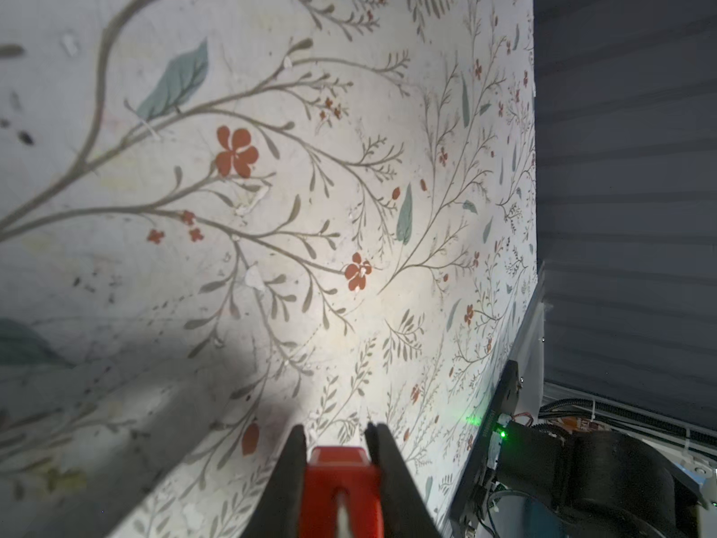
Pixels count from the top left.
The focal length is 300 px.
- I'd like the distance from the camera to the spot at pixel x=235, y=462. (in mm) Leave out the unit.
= 104
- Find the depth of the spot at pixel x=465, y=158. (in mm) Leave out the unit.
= 236
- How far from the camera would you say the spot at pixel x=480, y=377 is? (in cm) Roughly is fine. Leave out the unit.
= 32
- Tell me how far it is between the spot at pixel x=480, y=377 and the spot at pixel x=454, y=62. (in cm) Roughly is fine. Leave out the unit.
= 26
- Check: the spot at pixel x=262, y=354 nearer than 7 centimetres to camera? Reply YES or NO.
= NO.
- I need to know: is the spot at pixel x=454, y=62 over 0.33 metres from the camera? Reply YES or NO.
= NO.
